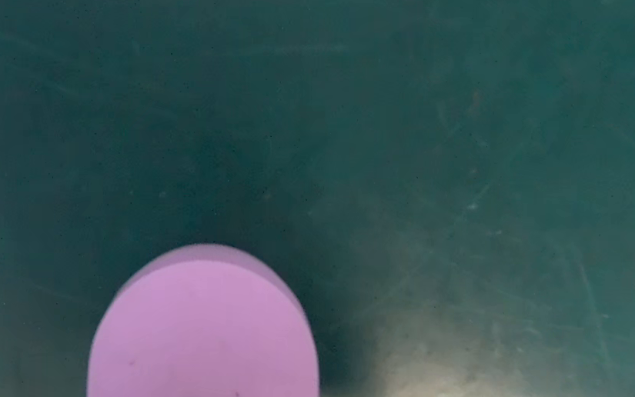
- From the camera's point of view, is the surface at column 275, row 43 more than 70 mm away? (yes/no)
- yes
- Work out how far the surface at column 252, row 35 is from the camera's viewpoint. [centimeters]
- It's about 10.7 cm away.
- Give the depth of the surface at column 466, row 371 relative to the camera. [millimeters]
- I'd say 122 mm.
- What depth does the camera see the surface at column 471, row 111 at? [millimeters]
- It's roughly 116 mm from the lens.
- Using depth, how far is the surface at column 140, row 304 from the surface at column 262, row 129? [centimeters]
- About 4.3 cm apart.
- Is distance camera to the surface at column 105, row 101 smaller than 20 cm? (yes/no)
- yes
